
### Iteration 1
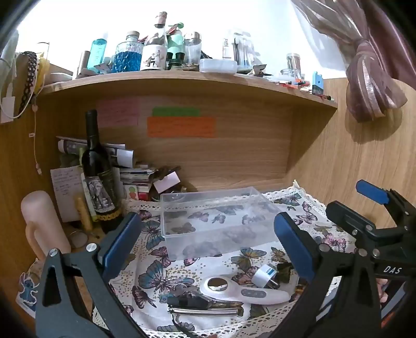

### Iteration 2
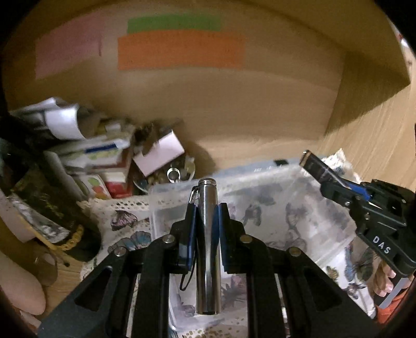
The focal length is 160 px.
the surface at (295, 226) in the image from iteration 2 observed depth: 229 millimetres
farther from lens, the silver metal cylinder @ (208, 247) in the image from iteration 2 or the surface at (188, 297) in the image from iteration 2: The surface at (188, 297) in the image from iteration 2
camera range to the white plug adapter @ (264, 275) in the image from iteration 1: 205 millimetres
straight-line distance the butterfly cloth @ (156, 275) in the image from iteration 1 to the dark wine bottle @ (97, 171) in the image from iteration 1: 231 millimetres
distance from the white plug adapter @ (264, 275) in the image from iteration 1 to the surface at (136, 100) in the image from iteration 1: 522 millimetres
